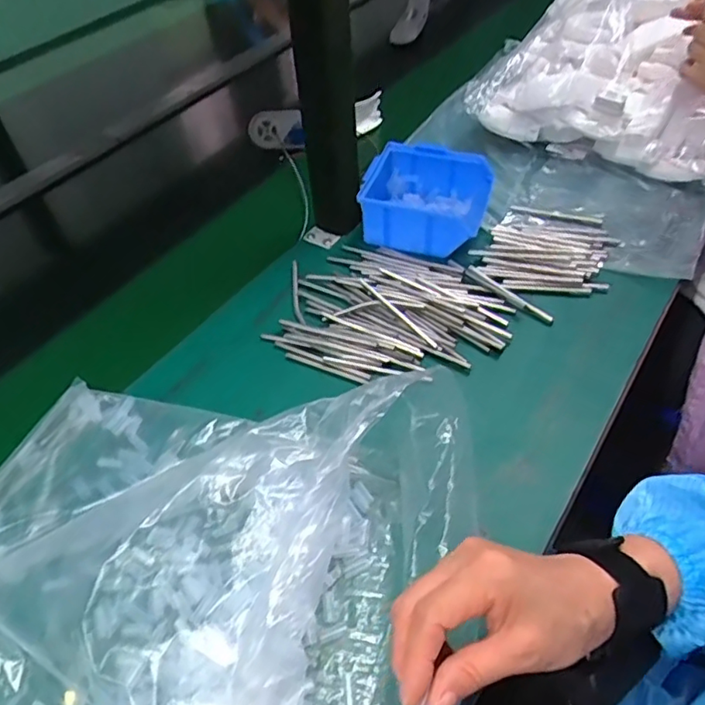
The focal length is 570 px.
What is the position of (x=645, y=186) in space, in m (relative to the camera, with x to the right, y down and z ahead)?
(0.371, -0.210, 0.727)

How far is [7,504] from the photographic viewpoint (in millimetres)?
465

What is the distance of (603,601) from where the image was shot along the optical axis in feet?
1.009

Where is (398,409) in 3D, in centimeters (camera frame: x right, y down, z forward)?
(3.7, 4.6, 46.0)

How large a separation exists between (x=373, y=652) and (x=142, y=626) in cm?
16.4

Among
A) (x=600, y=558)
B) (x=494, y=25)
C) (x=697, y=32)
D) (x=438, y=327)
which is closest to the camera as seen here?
(x=600, y=558)

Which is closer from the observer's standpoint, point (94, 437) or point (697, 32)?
point (94, 437)

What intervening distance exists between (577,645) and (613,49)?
753 mm

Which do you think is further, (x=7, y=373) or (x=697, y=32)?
(x=7, y=373)

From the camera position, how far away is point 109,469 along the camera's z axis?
487mm

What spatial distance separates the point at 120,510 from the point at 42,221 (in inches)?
46.44

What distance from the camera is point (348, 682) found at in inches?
14.90

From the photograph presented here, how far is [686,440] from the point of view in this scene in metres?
0.803

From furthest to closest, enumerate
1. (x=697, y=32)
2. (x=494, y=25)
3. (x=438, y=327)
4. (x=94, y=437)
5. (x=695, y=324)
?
(x=494, y=25) > (x=695, y=324) > (x=697, y=32) > (x=438, y=327) > (x=94, y=437)

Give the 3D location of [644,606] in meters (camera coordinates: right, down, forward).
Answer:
(0.163, 0.142, 0.320)

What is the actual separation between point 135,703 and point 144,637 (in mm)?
40

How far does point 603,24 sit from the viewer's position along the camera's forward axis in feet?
2.483

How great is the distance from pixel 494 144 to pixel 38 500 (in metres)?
0.704

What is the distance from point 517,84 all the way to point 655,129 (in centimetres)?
18.7

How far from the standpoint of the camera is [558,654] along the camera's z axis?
0.293 meters

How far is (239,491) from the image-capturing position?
376 mm

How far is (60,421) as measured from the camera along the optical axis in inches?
20.19

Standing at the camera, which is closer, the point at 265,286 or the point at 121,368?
the point at 265,286
